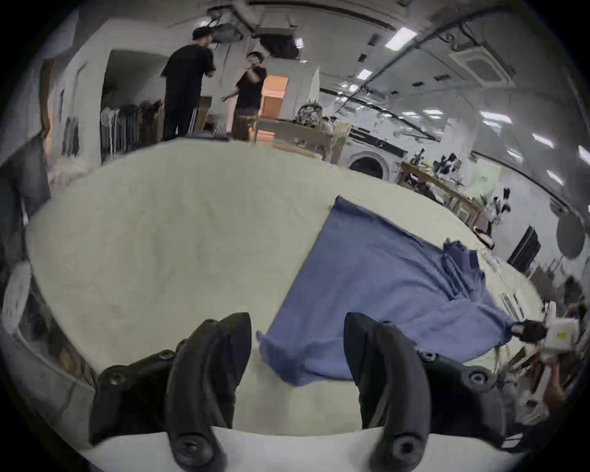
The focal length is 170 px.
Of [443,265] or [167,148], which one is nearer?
[443,265]

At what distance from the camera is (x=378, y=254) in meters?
0.325

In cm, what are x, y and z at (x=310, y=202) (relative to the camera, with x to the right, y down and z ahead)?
(3.9, -8.8, 44.5)

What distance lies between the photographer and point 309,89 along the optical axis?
4.550 meters

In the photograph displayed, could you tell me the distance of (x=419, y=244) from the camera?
397 millimetres

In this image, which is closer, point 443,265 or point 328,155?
point 443,265

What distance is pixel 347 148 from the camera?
4.536 feet

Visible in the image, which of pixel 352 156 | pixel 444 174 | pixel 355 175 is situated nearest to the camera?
pixel 355 175

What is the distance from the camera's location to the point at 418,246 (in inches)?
15.35

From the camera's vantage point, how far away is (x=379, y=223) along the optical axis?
0.416 meters

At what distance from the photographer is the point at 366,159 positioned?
4.693ft

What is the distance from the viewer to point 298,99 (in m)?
4.794

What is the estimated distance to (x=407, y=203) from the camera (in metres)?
0.727

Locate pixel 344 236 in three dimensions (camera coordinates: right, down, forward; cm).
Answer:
(9.9, -0.1, 34.5)

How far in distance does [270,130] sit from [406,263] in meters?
1.647

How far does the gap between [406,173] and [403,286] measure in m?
1.652

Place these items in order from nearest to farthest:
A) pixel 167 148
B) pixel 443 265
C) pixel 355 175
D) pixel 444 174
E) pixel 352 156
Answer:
1. pixel 443 265
2. pixel 167 148
3. pixel 355 175
4. pixel 352 156
5. pixel 444 174

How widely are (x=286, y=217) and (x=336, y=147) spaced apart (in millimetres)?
1418

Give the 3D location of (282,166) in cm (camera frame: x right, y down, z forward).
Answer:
(-5.1, -27.6, 65.5)

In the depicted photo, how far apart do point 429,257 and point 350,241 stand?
0.798 ft

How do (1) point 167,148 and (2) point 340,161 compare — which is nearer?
(1) point 167,148

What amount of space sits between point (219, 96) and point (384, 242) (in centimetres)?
657.7

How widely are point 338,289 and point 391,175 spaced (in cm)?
162.9
